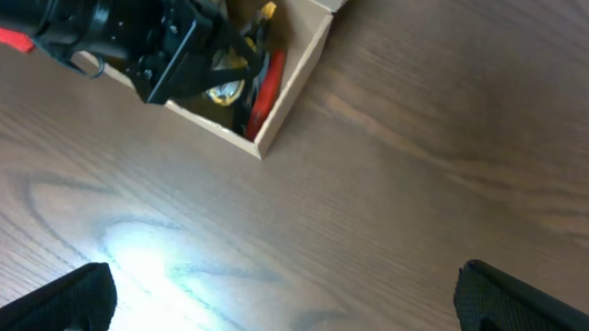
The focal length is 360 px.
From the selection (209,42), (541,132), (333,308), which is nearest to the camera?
(209,42)

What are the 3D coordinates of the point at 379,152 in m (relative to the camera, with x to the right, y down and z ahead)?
(0.093, -0.014, 0.399)

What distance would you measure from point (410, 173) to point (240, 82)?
0.207 m

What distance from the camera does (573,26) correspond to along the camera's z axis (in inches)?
16.73

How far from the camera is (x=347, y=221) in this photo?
0.390 meters

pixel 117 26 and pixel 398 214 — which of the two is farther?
pixel 398 214

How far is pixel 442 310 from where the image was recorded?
0.386m

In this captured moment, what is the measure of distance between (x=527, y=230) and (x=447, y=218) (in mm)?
89

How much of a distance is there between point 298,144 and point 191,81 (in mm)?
179

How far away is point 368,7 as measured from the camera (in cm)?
41.4

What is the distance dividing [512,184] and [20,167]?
53.7 centimetres

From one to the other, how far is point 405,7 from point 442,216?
24.1cm

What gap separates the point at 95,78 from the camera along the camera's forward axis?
1.278 ft

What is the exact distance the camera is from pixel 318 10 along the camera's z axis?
314 millimetres

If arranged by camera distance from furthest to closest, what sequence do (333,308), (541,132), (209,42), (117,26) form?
(541,132) → (333,308) → (209,42) → (117,26)

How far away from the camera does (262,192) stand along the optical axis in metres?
0.388

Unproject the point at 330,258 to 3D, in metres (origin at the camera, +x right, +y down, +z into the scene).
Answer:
(0.038, 0.098, 0.385)

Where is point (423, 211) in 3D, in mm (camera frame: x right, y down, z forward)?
(139, 50, 395)

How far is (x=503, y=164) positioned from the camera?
0.404 meters

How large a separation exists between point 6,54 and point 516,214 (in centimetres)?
59.2

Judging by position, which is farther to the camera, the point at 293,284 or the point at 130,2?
the point at 293,284

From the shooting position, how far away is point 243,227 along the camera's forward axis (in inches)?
15.08

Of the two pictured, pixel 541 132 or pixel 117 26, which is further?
pixel 541 132
